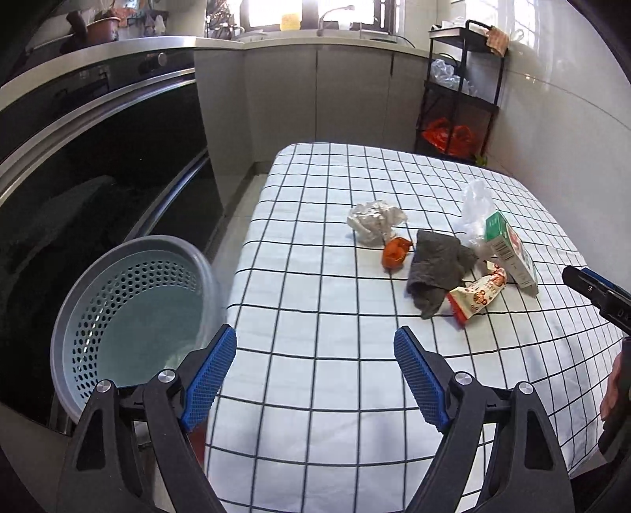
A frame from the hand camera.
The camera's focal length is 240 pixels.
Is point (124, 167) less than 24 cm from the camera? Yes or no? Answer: No
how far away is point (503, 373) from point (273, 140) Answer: Close to 132.1 cm.
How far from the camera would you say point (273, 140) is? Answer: Somewhere near 116.0 cm.
